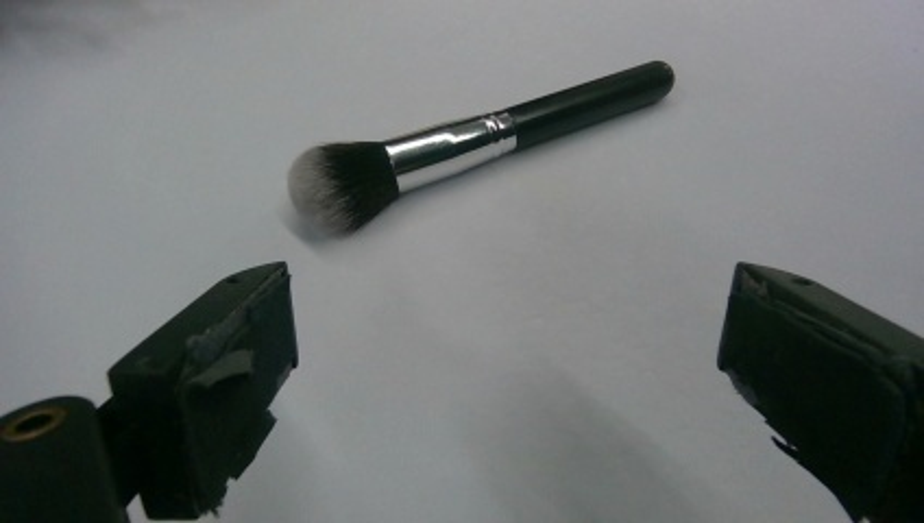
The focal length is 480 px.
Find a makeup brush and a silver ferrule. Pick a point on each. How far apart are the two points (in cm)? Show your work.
Makeup brush: pixel (351, 177), depth ≈ 17.0 cm
Silver ferrule: pixel (443, 149), depth ≈ 18.1 cm
Offset in the image plane ≈ 3.5 cm
Depth offset = 18.1 - 17.0 = 1.1 cm
Straight-line distance = √(offset in the image plane² + depth offset²) = √(3.5² + 1.1²) = 3.7 cm
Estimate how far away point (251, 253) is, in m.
0.179
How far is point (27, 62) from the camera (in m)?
0.275
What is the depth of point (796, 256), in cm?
16.0
